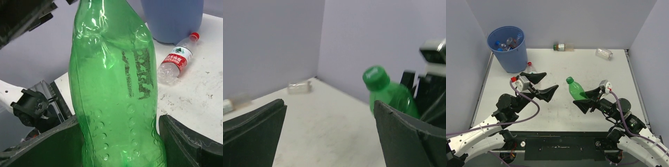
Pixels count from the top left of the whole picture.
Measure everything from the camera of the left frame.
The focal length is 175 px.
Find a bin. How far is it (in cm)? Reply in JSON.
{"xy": [173, 16], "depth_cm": 57.2}
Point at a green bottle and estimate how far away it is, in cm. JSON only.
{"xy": [119, 92], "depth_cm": 9.9}
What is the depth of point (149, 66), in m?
0.102
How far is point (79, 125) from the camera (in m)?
0.109
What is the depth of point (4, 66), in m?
0.669
